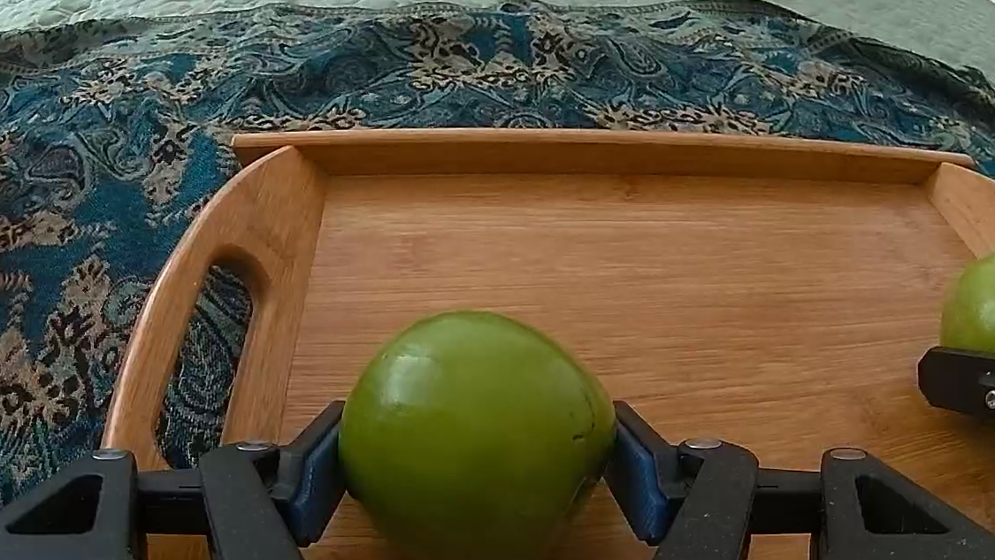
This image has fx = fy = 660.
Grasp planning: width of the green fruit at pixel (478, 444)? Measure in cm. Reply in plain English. I'd estimate 4.7 cm.
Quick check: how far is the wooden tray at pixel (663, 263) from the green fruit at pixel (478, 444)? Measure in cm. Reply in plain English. That's roughly 14.4 cm.
